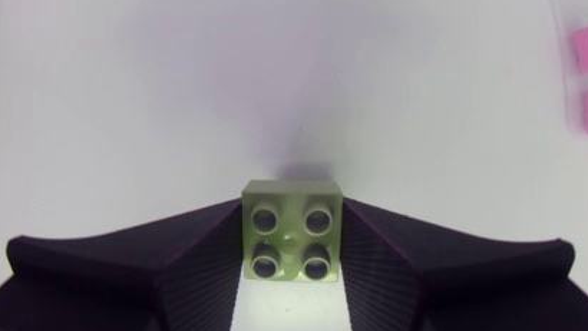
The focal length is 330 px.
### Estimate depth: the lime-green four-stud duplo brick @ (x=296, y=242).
103 mm

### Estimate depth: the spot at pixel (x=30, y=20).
152 mm

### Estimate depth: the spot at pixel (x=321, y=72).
162 mm

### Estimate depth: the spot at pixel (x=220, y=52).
159 mm

